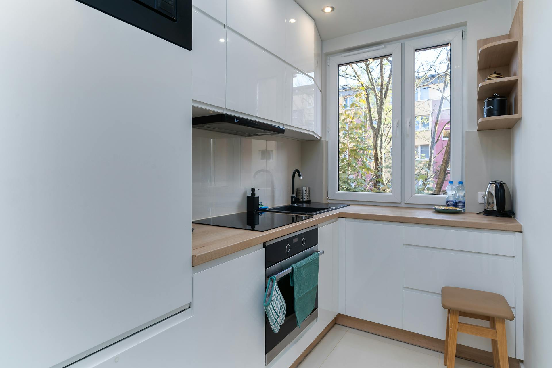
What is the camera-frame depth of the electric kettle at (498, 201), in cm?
208.0
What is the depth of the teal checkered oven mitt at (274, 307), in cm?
139.8
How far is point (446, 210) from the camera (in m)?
2.234
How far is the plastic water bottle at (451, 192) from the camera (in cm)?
243.0
